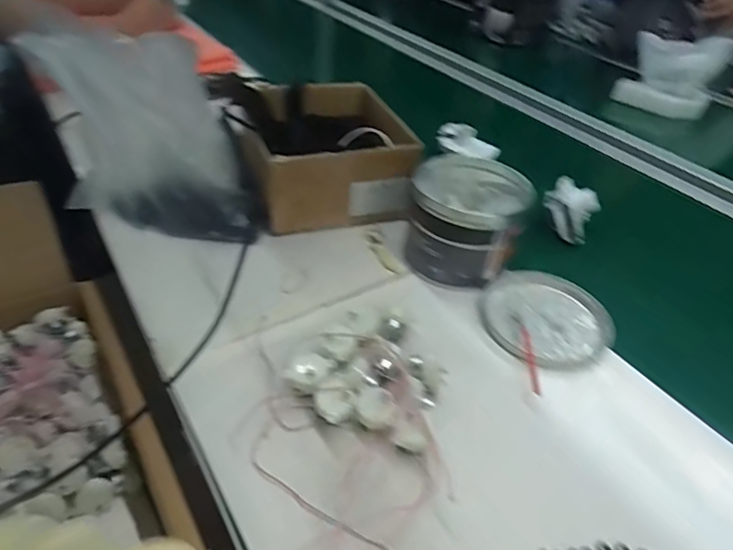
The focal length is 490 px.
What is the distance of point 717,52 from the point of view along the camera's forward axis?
3.239ft

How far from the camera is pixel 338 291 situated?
530mm

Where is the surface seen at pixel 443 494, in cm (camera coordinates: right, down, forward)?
(5.4, 15.5, 34.9)

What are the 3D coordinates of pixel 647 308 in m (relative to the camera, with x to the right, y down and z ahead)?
(0.499, 0.059, 0.880)

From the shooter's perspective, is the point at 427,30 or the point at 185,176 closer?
the point at 185,176

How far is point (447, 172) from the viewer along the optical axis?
57.7cm

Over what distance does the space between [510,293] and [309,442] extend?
0.267 meters

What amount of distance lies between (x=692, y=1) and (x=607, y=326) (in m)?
1.076

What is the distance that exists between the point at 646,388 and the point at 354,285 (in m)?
0.300

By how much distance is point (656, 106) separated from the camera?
3.373 ft

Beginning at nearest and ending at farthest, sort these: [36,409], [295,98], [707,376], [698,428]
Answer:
[698,428] < [36,409] < [295,98] < [707,376]

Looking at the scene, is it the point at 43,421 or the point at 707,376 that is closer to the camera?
the point at 43,421

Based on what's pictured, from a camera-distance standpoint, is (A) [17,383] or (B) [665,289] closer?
(A) [17,383]

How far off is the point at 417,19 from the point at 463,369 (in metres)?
1.596

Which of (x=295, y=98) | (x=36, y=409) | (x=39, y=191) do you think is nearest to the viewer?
(x=36, y=409)

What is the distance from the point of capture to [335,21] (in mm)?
1662

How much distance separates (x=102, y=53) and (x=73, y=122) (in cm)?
26.3

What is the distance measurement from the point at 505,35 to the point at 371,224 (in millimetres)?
987

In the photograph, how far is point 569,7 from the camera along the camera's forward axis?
4.913ft

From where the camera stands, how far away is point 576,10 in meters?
1.501

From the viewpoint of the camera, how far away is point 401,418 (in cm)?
38.9

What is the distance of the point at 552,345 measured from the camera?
488 millimetres

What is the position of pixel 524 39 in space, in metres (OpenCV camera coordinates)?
(0.420, -0.626, 1.313)
